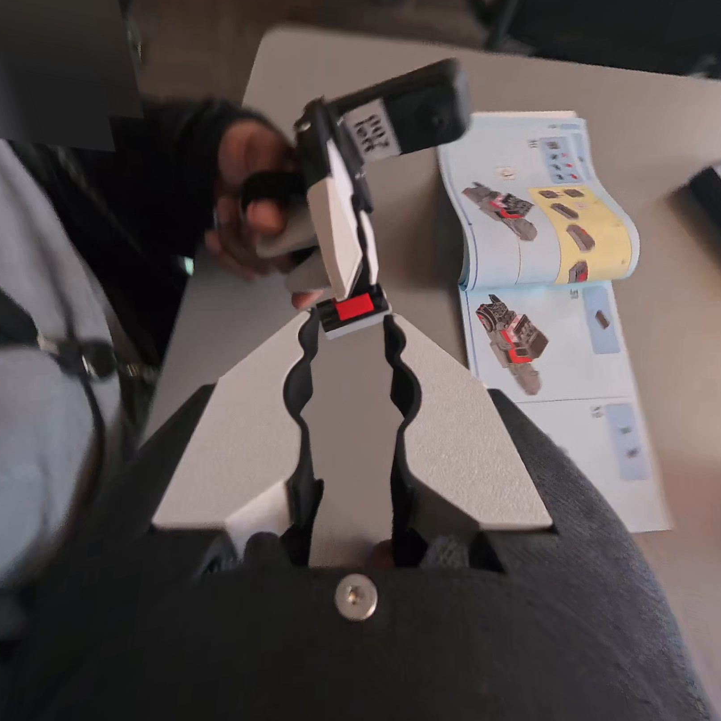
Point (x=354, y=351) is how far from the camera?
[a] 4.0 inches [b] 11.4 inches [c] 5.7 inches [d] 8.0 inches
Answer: b
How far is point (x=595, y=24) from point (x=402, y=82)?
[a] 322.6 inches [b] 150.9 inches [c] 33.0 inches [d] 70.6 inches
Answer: c
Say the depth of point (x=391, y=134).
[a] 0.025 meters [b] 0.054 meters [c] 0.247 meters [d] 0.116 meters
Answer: c
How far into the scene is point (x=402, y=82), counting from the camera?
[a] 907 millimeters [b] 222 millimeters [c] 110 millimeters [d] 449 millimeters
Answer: b
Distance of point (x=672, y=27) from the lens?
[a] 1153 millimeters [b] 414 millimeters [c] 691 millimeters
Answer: c
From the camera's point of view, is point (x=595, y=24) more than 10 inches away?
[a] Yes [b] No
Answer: a
